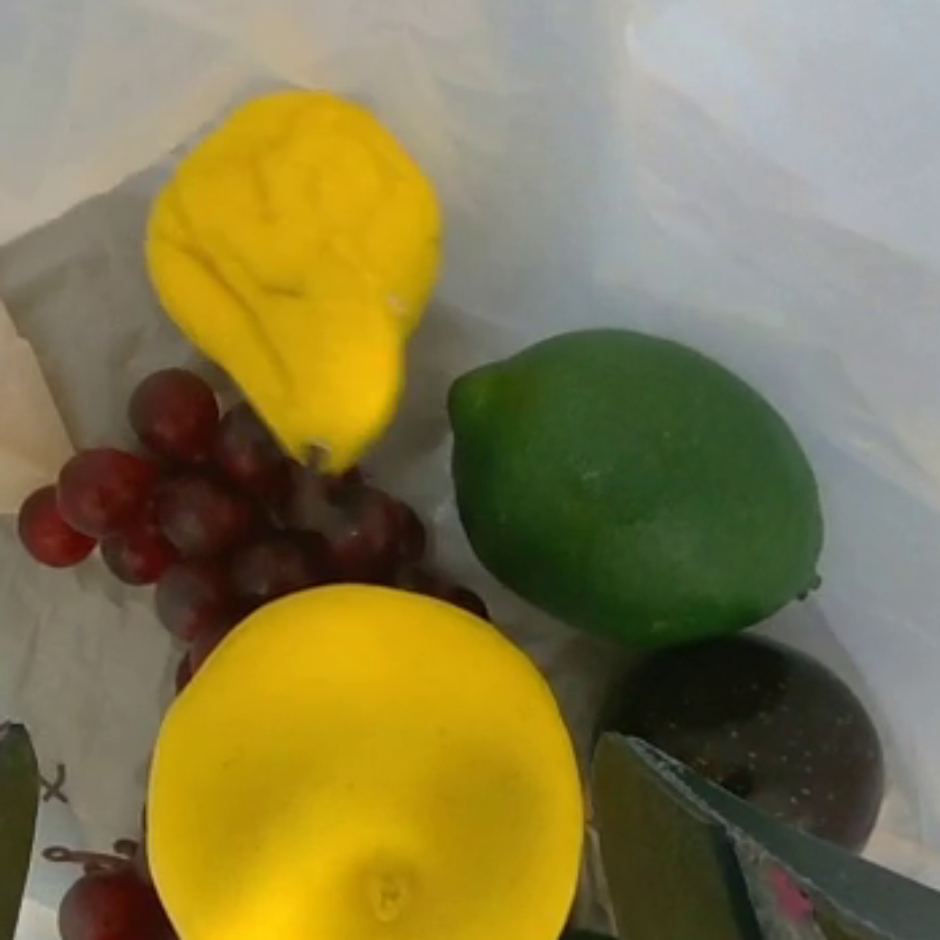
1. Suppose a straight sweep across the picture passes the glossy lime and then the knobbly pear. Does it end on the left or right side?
left
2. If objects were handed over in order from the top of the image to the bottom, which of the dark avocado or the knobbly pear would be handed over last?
the dark avocado
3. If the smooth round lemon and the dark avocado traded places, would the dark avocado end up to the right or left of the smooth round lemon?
left
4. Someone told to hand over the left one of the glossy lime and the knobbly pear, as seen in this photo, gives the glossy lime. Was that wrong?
yes
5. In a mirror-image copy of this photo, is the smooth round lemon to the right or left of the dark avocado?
right
